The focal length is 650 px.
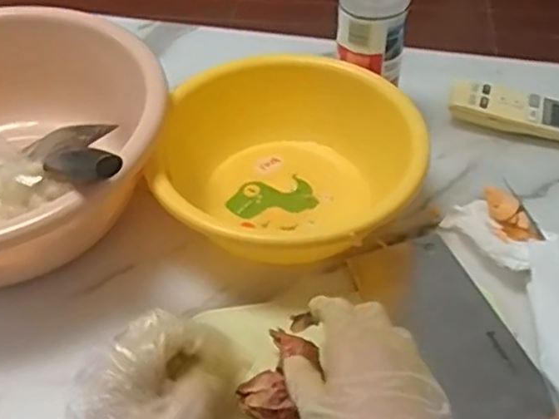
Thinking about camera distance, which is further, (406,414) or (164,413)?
(164,413)

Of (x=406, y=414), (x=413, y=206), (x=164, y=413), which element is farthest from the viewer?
(x=413, y=206)

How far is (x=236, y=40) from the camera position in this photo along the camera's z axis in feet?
2.457

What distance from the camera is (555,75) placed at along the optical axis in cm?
68.9

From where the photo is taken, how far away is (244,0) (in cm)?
146.1

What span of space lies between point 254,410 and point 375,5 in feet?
1.151

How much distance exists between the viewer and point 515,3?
4.650 feet

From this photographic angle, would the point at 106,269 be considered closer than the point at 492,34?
Yes

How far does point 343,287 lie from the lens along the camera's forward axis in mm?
522

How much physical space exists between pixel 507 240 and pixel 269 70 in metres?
0.247

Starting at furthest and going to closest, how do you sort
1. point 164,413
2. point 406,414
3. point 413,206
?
point 413,206, point 164,413, point 406,414

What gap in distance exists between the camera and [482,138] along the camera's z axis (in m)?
0.631

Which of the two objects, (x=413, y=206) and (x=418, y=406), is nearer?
(x=418, y=406)

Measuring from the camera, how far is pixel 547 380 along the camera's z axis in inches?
17.61

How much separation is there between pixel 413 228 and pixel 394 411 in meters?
0.255

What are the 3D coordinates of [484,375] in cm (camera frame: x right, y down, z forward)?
(14.0, 11.3, 44.9)

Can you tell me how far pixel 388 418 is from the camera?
318 millimetres

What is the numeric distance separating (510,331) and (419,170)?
13.4 cm

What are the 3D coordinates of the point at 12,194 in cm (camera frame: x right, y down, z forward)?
(-19.0, -1.1, 46.3)

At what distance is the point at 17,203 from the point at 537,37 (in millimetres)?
1193

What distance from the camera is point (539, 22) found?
1379 millimetres

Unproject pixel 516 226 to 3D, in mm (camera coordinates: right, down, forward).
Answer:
(193, 14, 534)

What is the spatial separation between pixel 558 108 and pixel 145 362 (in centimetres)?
45.5
